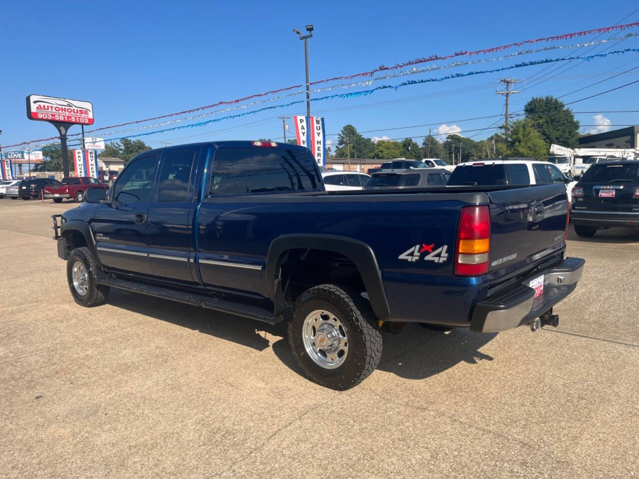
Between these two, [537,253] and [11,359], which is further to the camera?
[11,359]

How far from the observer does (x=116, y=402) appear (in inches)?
140

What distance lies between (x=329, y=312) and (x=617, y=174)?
28.3ft

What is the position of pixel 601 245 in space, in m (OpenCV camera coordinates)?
(5.65, 0.12, 9.52)

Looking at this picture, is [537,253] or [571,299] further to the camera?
[571,299]

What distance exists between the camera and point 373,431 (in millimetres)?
3041

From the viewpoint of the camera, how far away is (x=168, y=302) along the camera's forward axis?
6324 millimetres

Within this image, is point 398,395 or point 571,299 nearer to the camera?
point 398,395

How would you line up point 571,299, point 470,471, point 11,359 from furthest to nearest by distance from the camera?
point 571,299, point 11,359, point 470,471

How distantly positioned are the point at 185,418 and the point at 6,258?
29.9ft

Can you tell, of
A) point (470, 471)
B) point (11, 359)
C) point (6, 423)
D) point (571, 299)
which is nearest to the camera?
point (470, 471)

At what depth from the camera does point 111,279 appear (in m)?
5.73

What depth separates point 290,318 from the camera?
3902 mm

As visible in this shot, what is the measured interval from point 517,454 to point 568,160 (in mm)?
37774

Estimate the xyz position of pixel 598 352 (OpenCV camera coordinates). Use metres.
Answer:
(2.45, 0.99, 4.15)

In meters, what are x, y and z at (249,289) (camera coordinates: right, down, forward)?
(-0.61, 0.44, 4.13)

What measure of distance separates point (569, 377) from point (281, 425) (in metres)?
2.26

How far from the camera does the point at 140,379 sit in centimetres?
393

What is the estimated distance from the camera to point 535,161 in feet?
33.8

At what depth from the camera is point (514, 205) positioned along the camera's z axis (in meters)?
3.26

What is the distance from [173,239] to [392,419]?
267cm

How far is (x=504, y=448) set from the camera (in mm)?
2793

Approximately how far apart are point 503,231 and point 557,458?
4.52ft
